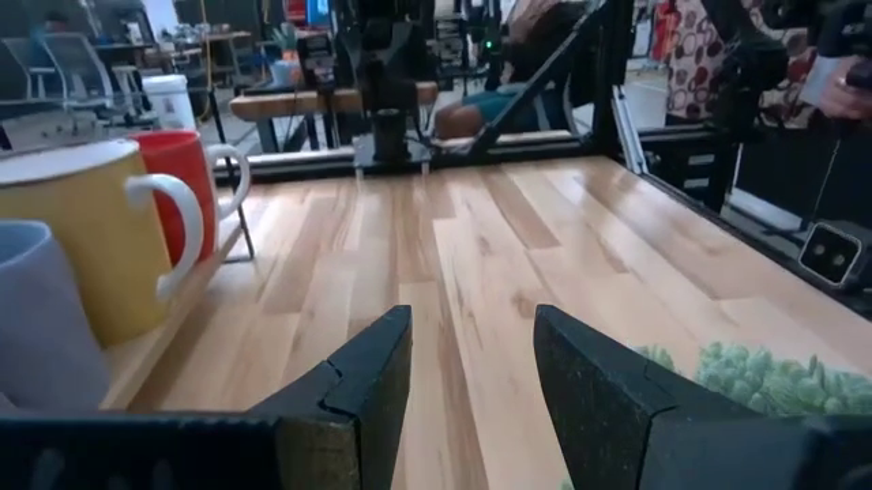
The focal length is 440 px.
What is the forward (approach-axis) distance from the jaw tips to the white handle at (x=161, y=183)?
16.7 centimetres
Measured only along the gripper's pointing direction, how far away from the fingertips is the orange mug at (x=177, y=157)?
25.6 centimetres
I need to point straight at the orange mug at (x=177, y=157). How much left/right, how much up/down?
left by 21.9 centimetres; up by 0.5 centimetres
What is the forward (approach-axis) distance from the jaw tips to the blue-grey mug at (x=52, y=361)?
8.5 centimetres
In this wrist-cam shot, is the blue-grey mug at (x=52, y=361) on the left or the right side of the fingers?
left
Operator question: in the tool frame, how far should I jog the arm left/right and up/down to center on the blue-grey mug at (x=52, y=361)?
left by 19.9 centimetres; down by 6.9 centimetres
